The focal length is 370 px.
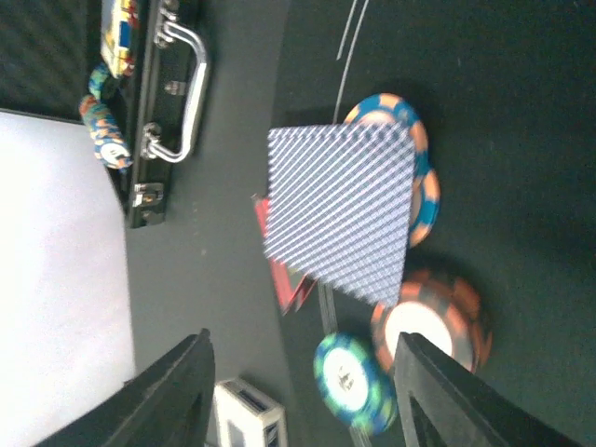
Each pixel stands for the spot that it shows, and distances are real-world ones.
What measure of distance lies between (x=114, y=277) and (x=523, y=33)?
0.634 m

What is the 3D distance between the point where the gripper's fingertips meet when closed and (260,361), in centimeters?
16.9

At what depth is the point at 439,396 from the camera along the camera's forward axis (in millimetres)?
66

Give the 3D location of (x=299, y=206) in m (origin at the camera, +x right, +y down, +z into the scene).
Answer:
(0.002, -0.009, 0.173)

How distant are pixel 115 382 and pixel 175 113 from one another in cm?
55.2

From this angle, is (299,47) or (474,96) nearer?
(474,96)

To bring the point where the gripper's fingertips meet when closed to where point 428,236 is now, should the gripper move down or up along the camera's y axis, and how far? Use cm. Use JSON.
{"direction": "up", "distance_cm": 2.9}

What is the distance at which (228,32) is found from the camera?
0.234m

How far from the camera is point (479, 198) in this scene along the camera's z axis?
0.119m

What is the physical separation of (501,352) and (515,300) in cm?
1.9

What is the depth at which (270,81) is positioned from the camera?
0.671 ft

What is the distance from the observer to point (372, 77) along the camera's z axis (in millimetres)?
147

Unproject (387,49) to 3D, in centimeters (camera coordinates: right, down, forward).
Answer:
(3.6, -6.8, 14.0)

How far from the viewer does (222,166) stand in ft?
0.862

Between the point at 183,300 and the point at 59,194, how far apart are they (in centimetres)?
31.1

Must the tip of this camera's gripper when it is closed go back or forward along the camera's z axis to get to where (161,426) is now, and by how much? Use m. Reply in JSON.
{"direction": "back", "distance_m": 0.033}

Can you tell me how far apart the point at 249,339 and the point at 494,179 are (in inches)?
7.80

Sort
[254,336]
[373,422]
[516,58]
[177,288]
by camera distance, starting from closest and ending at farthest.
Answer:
1. [516,58]
2. [373,422]
3. [254,336]
4. [177,288]

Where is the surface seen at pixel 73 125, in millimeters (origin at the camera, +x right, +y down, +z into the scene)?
(-316, -142, 516)

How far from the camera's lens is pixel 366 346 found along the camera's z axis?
0.158 m

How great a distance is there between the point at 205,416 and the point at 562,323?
10.2 cm

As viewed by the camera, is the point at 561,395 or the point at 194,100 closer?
the point at 561,395

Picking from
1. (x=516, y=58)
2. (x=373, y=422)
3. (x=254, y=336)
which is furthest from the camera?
(x=254, y=336)

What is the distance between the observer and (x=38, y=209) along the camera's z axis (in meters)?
0.514

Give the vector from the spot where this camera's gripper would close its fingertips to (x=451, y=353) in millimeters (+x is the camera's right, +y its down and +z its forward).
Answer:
(49, 9, 23)

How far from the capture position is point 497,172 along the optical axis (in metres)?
0.113

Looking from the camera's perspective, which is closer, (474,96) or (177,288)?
(474,96)
